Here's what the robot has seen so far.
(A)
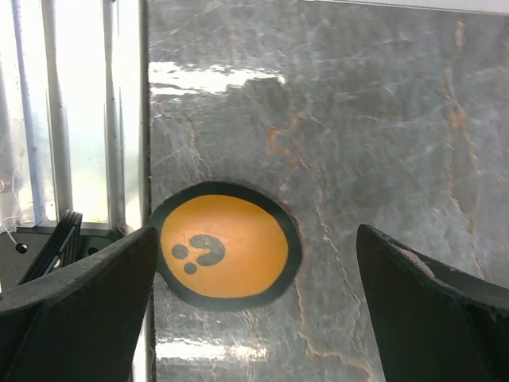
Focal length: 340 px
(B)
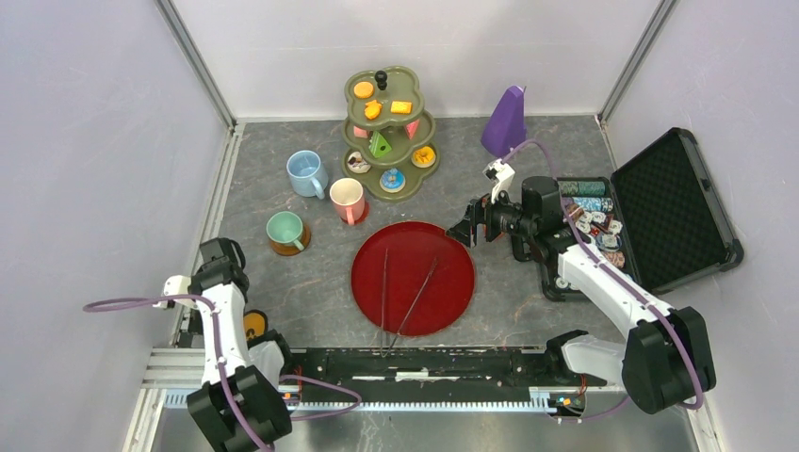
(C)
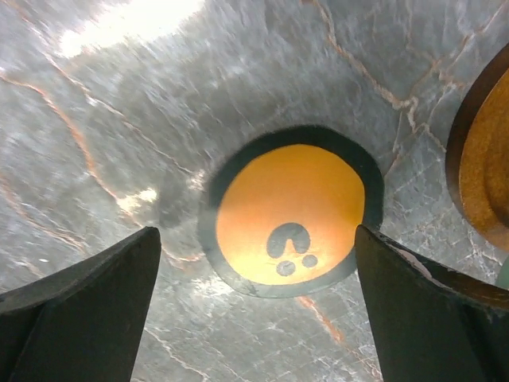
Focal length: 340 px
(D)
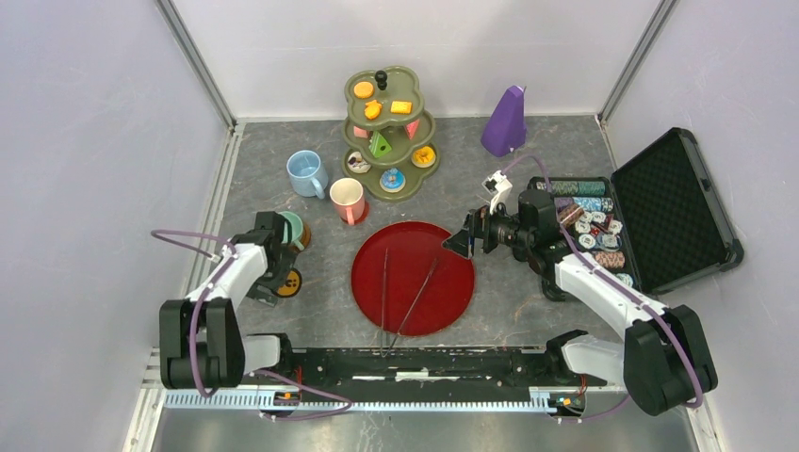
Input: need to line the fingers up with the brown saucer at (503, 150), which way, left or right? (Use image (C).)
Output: right
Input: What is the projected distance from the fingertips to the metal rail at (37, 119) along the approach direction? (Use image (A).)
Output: 6.4cm
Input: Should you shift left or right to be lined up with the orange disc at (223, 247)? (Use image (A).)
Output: left
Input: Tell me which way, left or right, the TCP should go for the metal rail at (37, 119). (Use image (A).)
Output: left
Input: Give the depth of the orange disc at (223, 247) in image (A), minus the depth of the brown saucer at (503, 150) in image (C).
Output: 6.8cm
